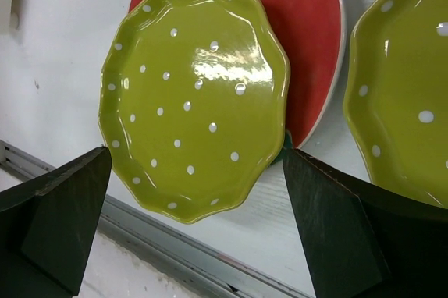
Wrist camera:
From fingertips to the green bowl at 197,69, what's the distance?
Close to 11.4 centimeters.

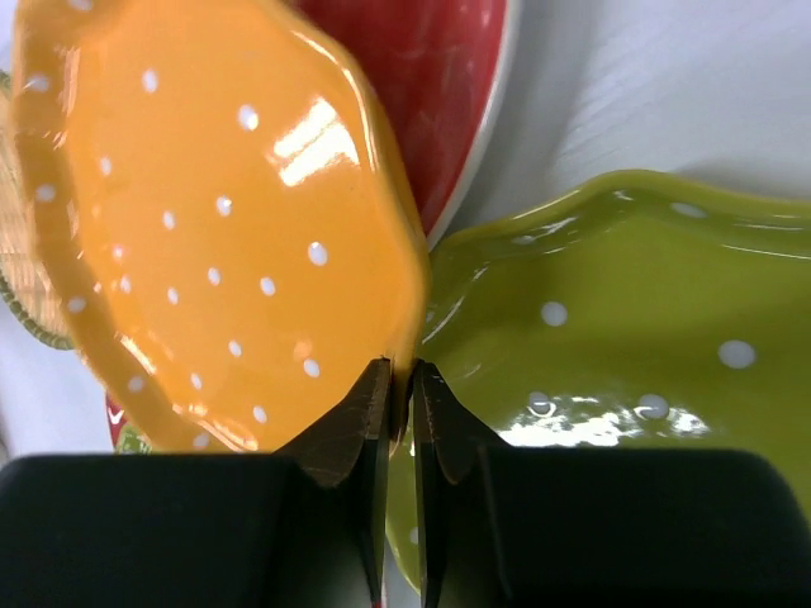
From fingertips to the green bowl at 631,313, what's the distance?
Close to 6.6 centimeters.

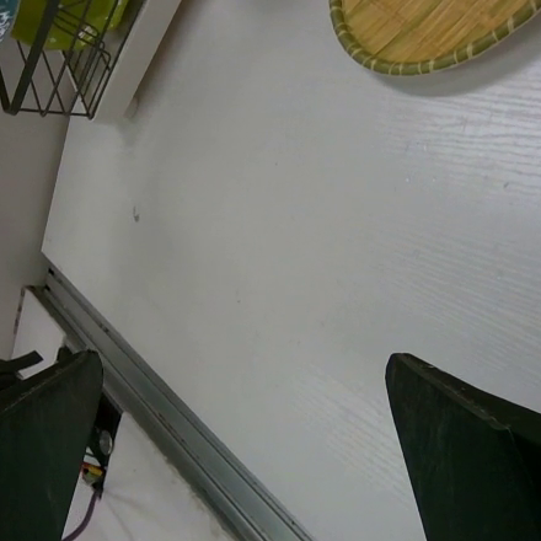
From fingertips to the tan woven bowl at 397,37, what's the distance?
Close to 26.4 centimeters.

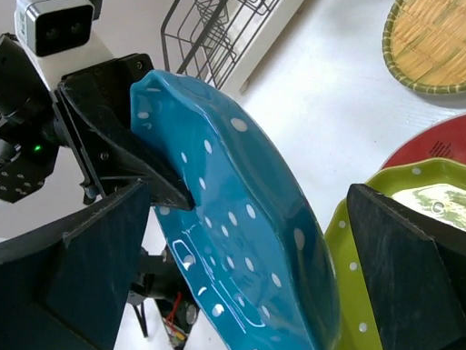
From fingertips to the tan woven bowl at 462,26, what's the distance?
Close to 31.6 centimeters.

